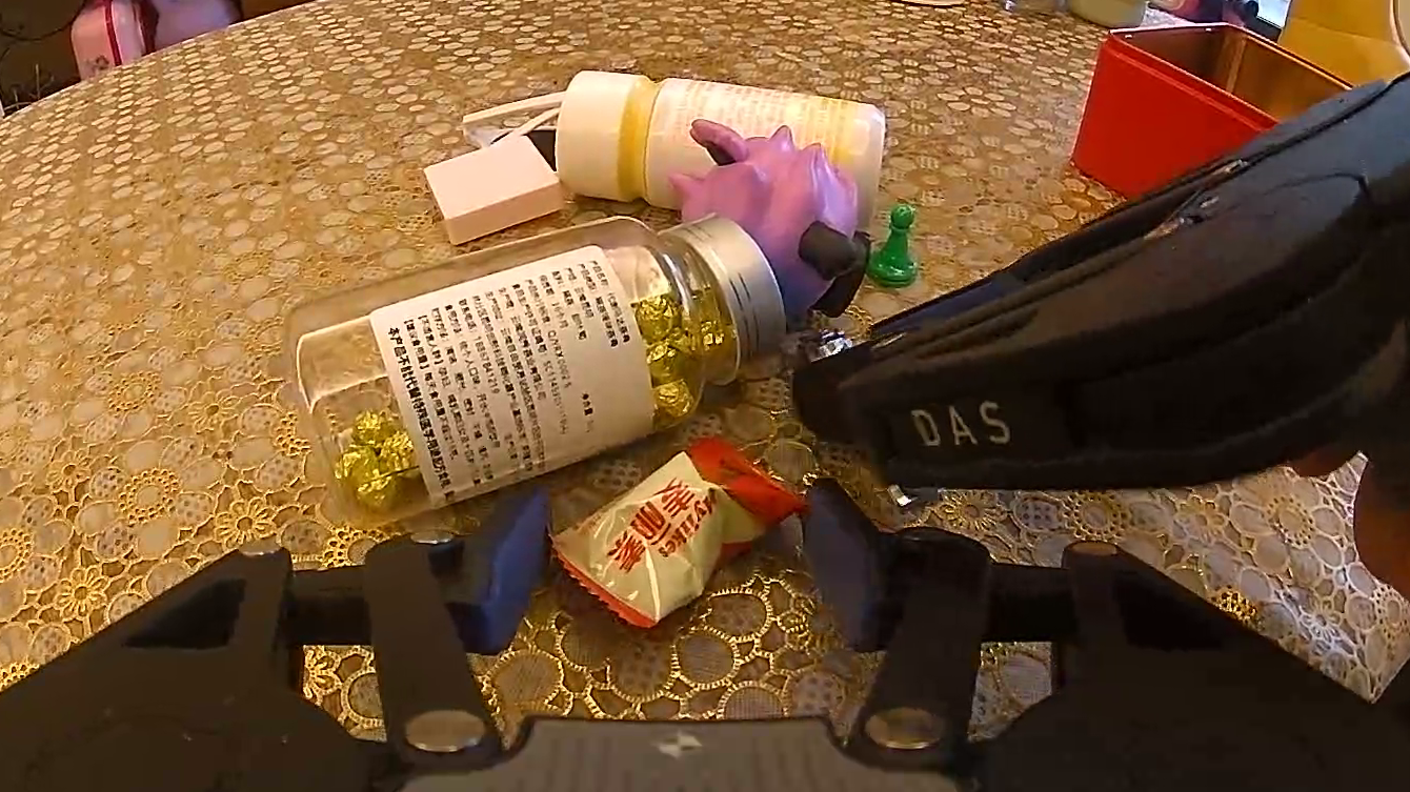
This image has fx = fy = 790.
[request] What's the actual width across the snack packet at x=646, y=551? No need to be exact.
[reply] roughly 0.02 m
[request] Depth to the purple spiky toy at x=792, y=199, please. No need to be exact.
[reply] roughly 0.20 m
